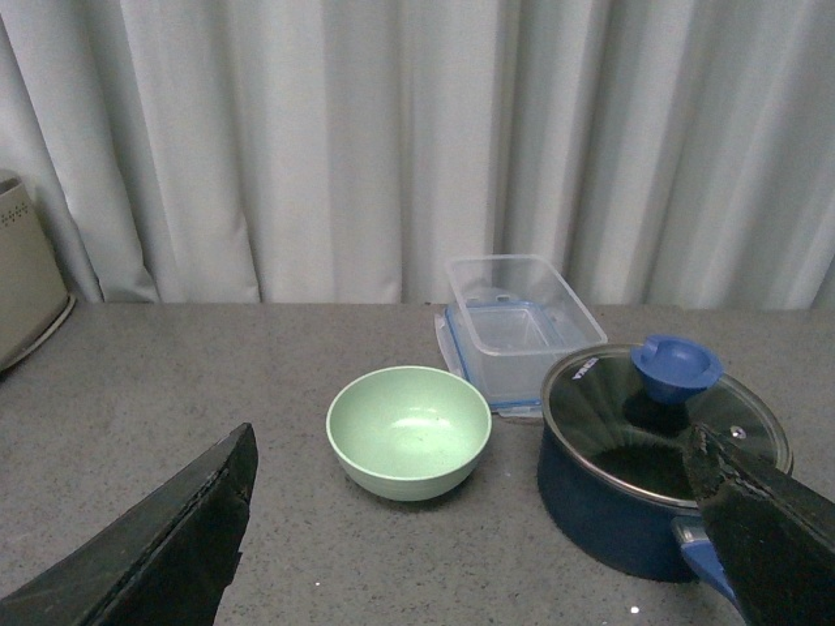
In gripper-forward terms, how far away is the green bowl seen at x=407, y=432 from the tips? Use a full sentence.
Along where the gripper points, the separation between its tips and the green bowl seen at x=407, y=432 is 29.2 centimetres.
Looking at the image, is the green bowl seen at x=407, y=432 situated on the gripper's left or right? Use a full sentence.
The lateral correction needed for the green bowl seen at x=407, y=432 is to the left.
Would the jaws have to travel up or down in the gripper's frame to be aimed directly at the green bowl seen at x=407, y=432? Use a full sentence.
In gripper coordinates, pointing straight at the green bowl seen at x=407, y=432 requires the gripper to move down.
